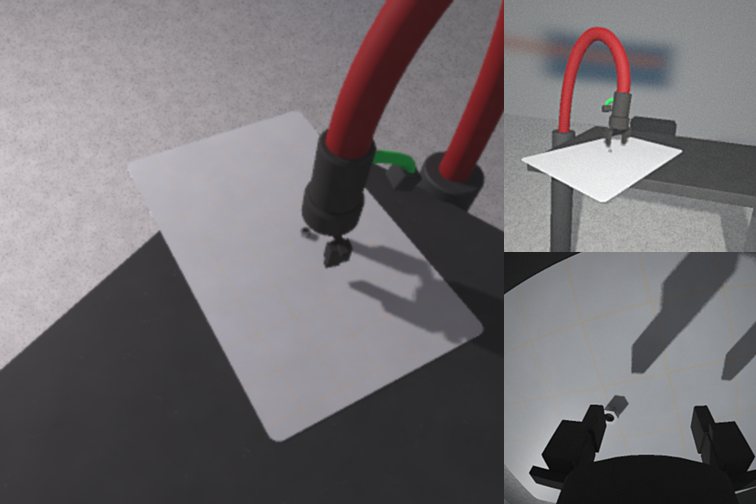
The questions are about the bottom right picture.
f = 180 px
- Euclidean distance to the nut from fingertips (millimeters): 39
